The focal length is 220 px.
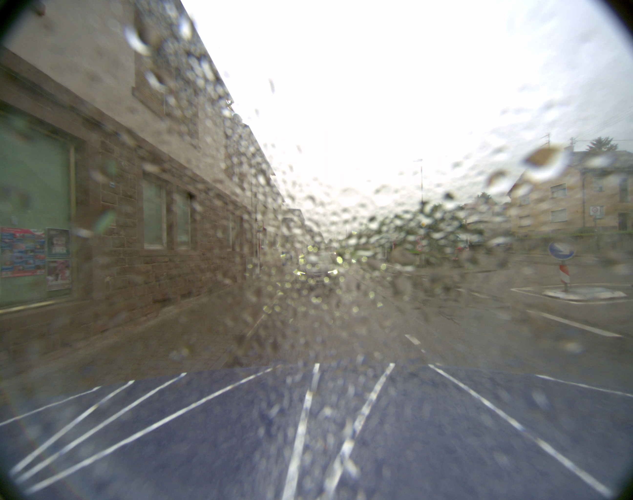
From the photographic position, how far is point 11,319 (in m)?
2.72

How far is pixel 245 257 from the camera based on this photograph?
1077cm

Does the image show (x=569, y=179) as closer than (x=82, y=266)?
No

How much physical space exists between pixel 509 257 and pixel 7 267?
2343 cm

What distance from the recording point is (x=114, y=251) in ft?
12.6

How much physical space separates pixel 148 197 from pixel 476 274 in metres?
14.3

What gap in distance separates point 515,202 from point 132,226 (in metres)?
39.9

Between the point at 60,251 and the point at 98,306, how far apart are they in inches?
37.5

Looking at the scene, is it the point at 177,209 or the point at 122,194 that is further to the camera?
the point at 177,209

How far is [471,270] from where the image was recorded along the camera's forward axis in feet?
41.9

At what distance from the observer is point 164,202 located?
5338 millimetres

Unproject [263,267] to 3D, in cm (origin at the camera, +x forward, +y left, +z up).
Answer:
(1232, 301, -82)

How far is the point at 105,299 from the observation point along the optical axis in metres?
3.64

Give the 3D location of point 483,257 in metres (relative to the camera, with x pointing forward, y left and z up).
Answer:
(18.54, -13.84, -0.38)

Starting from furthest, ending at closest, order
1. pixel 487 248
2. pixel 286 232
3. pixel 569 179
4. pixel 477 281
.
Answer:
pixel 286 232
pixel 569 179
pixel 487 248
pixel 477 281

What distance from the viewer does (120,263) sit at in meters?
3.93

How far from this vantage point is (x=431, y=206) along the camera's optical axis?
1923 centimetres

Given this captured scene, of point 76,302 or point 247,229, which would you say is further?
point 247,229

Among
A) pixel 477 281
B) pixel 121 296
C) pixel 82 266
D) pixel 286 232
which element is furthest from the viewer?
pixel 286 232

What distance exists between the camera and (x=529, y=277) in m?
10.0

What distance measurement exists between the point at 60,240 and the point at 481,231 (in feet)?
142

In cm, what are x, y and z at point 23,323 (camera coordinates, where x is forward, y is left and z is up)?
(280, 370, -89)

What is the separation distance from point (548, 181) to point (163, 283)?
37289 millimetres
